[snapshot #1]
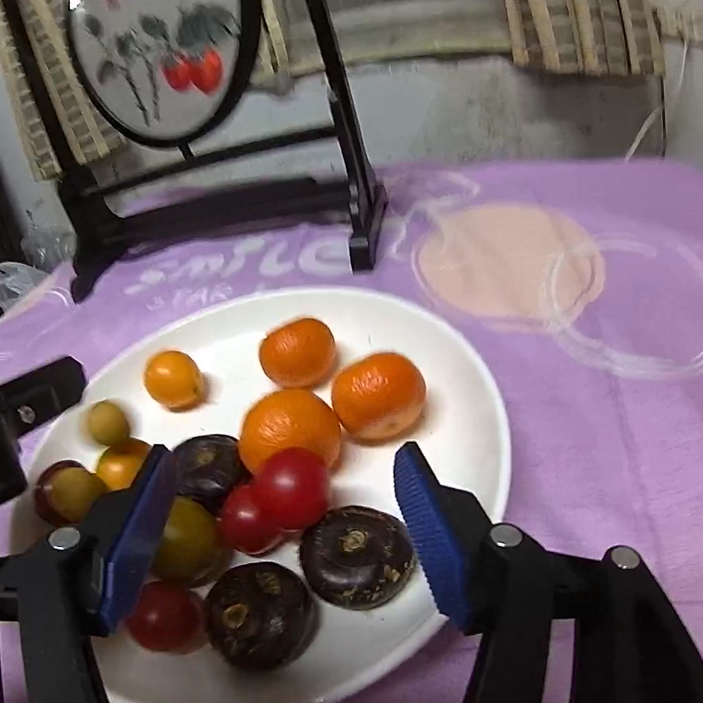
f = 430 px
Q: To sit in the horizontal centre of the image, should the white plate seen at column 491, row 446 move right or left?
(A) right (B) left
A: (B) left
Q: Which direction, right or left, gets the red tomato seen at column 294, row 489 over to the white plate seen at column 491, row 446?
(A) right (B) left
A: (A) right
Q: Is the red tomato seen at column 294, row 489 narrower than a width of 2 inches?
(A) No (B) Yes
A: (B) Yes
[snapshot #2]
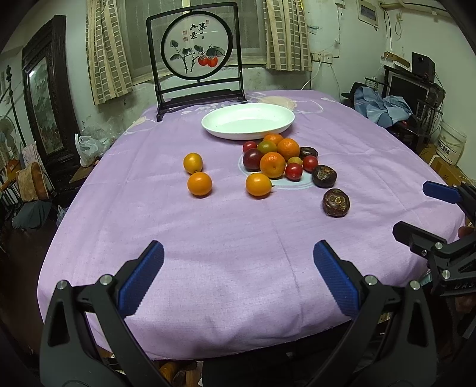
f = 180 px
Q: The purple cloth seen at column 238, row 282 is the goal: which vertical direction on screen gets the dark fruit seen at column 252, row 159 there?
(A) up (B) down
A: (B) down
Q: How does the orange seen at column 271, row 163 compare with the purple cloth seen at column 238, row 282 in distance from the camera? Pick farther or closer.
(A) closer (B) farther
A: (B) farther
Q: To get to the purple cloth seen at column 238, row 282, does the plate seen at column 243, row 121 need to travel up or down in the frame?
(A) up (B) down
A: (B) down
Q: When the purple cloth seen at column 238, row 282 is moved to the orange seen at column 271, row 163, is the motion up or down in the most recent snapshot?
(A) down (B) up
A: (B) up
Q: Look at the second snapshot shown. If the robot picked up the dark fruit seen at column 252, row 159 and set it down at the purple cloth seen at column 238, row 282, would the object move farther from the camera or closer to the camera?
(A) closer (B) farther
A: (A) closer
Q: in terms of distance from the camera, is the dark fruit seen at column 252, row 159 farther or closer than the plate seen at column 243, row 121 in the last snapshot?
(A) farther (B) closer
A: (B) closer
